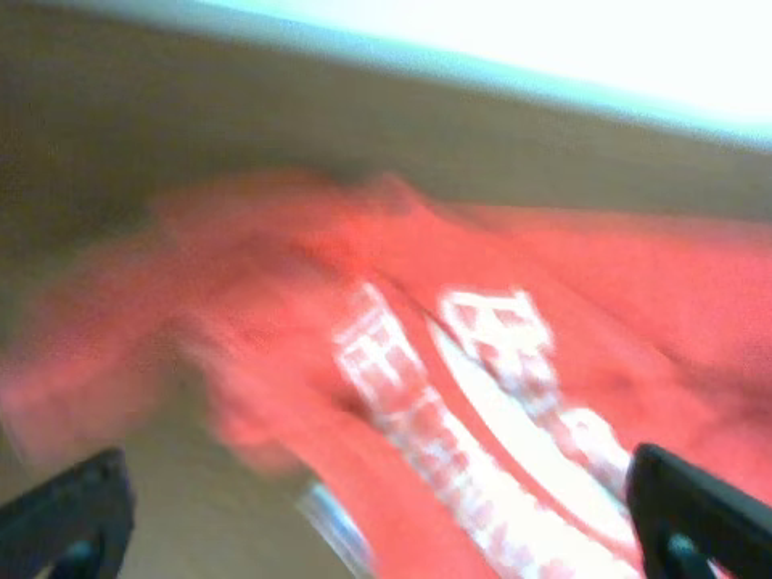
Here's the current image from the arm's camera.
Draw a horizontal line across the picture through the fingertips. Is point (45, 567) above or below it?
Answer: below
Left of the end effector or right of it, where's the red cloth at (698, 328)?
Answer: right
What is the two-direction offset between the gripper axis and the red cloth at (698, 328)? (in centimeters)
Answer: right 19.1, then down 8.8
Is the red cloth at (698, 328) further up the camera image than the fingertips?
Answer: yes
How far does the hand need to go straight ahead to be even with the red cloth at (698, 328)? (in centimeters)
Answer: 20.3
